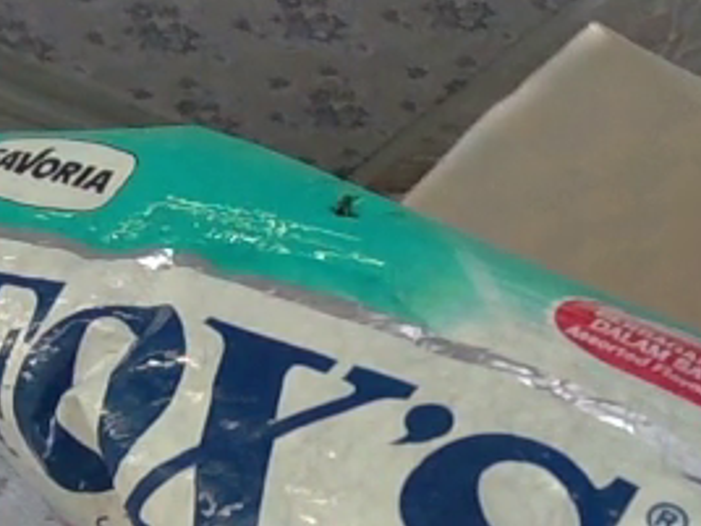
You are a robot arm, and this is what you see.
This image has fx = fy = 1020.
<question>Is it the case that point (435, 113) lies farther from the camera than point (155, 409)?</question>
<answer>Yep.</answer>
<question>What's the camera's distance to point (260, 307), in m?</question>
<answer>Around 0.084 m.</answer>
<question>Between the teal packet at (380, 516) and point (508, 197), what's closest to the camera?</question>
<answer>The teal packet at (380, 516) is closer.</answer>
<question>Compared with point (9, 341), is point (587, 242) farther from the camera?</question>
<answer>Yep.</answer>
<question>How far away from the viewer does point (647, 27) sit, in m?</question>
<answer>Estimated at 0.536 m.</answer>
<question>How far off is point (647, 27) from point (155, 409), in m?</question>
<answer>Roughly 0.504 m.</answer>
